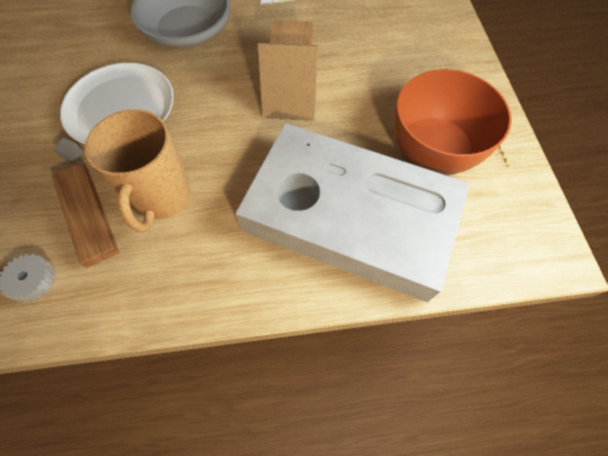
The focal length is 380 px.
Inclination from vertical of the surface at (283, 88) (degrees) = 19
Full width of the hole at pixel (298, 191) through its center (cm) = 4.7
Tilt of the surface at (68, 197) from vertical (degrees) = 90
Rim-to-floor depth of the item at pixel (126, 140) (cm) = 10.0
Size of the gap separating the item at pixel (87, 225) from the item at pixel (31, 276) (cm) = 3.1
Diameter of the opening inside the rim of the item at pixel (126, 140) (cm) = 7.3
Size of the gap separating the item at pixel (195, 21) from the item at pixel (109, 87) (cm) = 3.6
